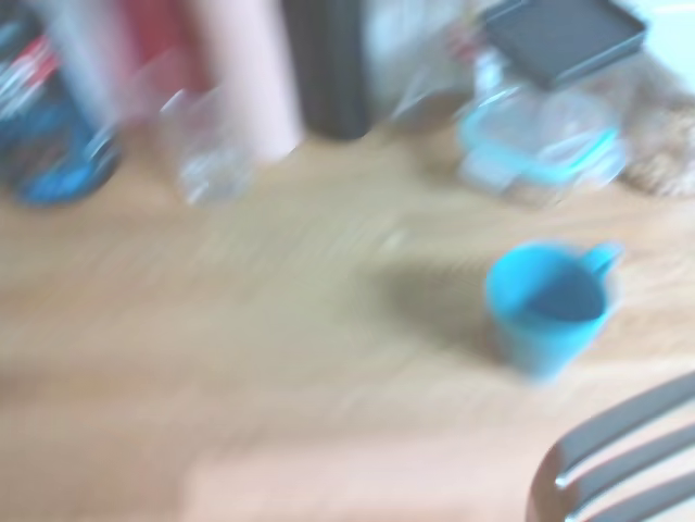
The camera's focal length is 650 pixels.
The distance from the camera to the point at (125, 297) is 61.4 cm.
From the viewpoint of this photo, the point at (657, 135) is 63.8 cm away.
The distance between the lens and the point at (318, 291) is 60.9 cm.
Looking through the camera, the point at (373, 504) is about 48.2 cm away.
The Euclidean distance from the point at (657, 135) to the point at (373, 504) measures 44.0 cm.
The point at (440, 98) is farther from the camera than the point at (572, 226) by 13.9 cm.
From where the picture was taken, the point at (615, 283) is about 59.9 cm away.
A straight line from the point at (615, 283) to the point at (572, 226) would be 7.4 cm long.
